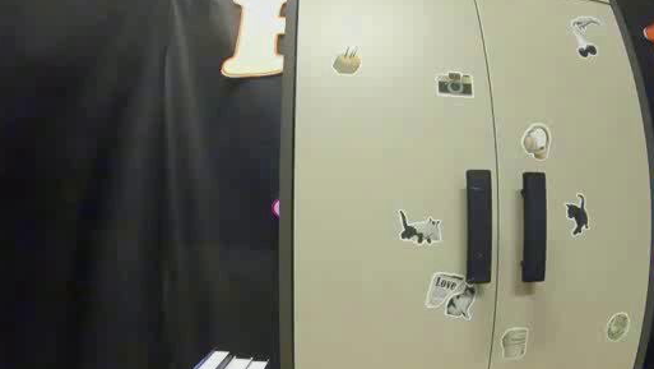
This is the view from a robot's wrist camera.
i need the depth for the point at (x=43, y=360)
approx. 47.5 cm
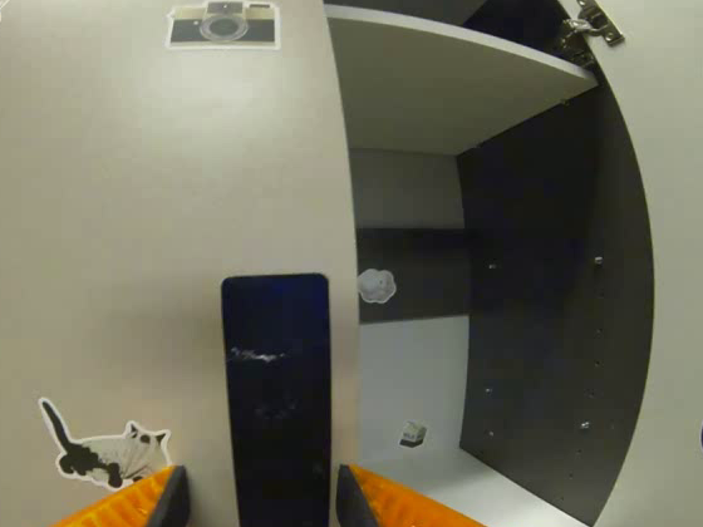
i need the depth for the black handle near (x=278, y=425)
approx. 11.2 cm
